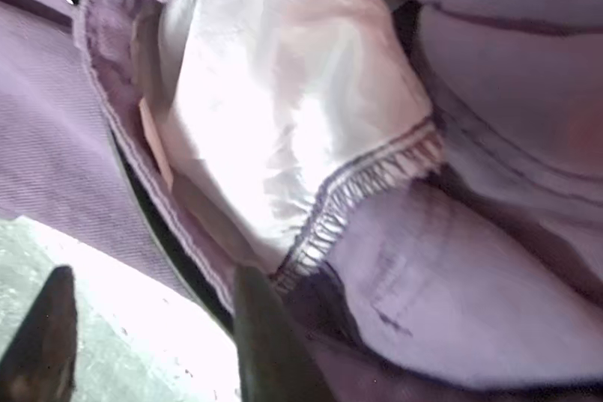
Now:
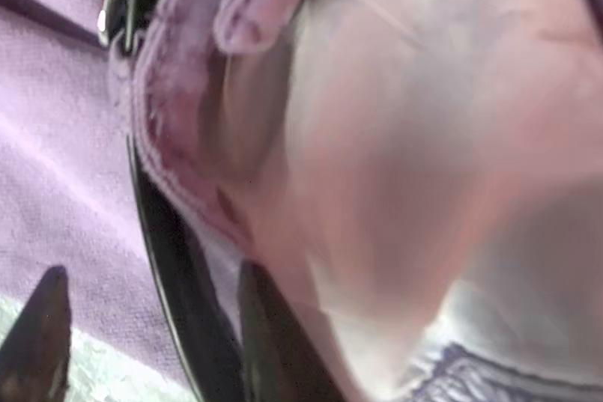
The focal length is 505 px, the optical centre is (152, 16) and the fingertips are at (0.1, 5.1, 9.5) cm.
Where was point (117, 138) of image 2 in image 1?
[89, 79]
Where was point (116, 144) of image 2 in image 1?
[91, 85]
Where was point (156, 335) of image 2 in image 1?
[151, 250]
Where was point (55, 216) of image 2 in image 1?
[73, 162]
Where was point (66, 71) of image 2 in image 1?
[64, 46]
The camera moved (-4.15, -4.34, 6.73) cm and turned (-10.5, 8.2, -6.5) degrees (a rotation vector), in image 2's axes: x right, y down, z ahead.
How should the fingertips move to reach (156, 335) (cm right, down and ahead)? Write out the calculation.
Match in image 1: (151, 250)
Lens distortion: small
Corrected for the turn = (151, 250) rotated by (10.5, -8.2, 6.5) degrees = (60, 142)
Disparity in y = 142 − 335 = -193 px
Pixels from centre = 142 − 16 = 126 px
Depth = (focal length × move down − pixels from centre × move ahead) / disparity = (505 × (-4.34) − 126 × 6.73) / (-193) = (-2191.7 − 847.98) / (-193) = -3039.68 / (-193) = 15.7 cm
Right of the camera ≈ 0.1 cm
Down from the camera ≈ 9.2 cm
From the fingertips = (right, down, depth) − fingertips = (0.1, 9.2, 15.7) − (0.1, 5.1, 9.5) = (0.0, 4.1, 6.2) cm
Would the fingertips close on that exact spot? no
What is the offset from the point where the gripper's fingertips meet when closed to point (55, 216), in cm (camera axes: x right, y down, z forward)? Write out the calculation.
Match in image 1: (73, 162)
Lens distortion: small
Corrected for the turn = (73, 162) rotated by (10.5, -8.2, 6.5) degrees = (-10, 55)
Disparity in y = 55 − 216 = -161 px
Pixels from centre = 55 − 16 = 39 px
Depth = (focal length × move down − pixels from centre × move ahead) / disparity = (505 × (-4.34) − 39 × 6.73) / (-161) = (-2191.7 − 262.47) / (-161) = -2454.17 / (-161) = 15.2 cm
Right of the camera ≈ -2.9 cm
Down from the camera ≈ 5.6 cm
From the fingertips = (right, down, depth) − fingertips = (-2.9, 5.6, 15.2) − (0.1, 5.1, 9.5) = (-3.0, 0.5, 5.7) cm
Would the fingertips close on that exact spot? no
